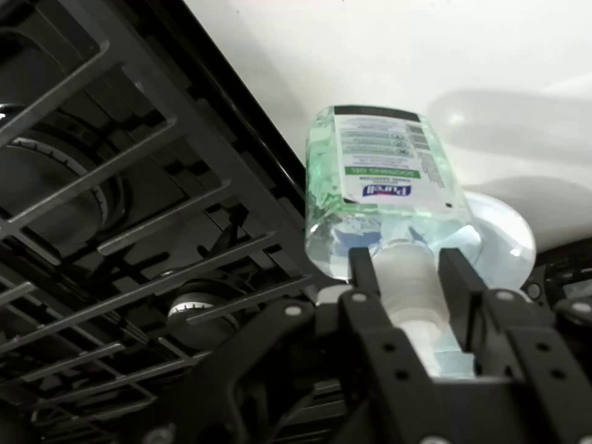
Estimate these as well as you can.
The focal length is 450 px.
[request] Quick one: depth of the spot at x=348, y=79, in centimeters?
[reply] Looks like 27.6 cm.
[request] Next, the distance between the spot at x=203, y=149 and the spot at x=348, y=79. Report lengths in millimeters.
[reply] Roughly 99 mm in a straight line.
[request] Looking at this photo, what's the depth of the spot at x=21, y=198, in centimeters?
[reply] 36.8 cm or so.
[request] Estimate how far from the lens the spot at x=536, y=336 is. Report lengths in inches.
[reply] 3.8 in, roughly.
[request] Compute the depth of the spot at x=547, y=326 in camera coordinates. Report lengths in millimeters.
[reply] Estimated at 106 mm.
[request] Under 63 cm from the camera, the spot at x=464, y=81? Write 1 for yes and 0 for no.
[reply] 1
